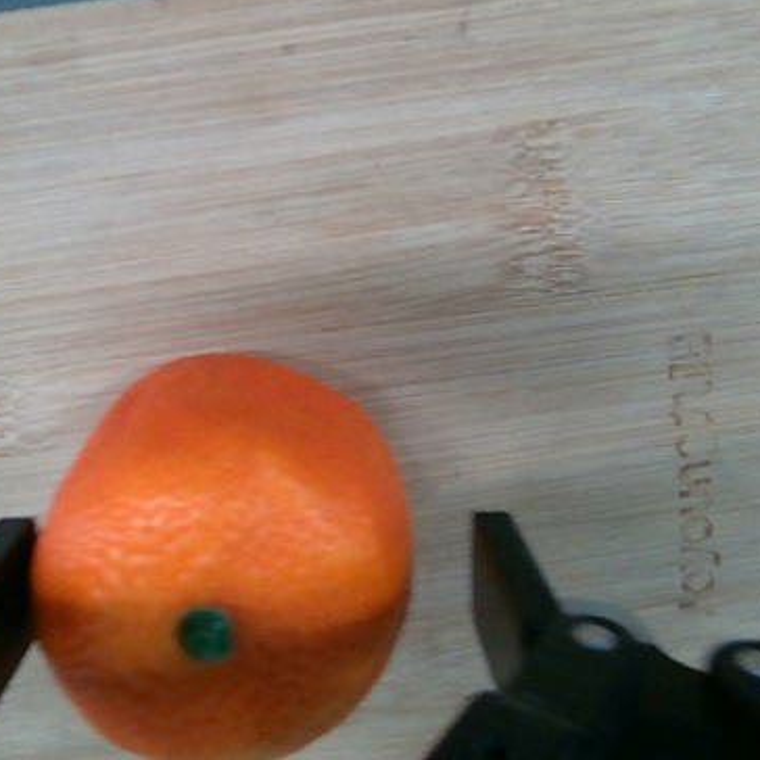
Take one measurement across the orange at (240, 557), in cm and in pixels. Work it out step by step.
Physical span ≈ 6.3 cm
Edge pixels: (34, 557), (410, 557)
Span in the image = 410 - 34 = 376 px
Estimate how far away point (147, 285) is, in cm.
17.2
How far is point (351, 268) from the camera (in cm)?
17.2
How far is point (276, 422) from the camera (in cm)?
13.9
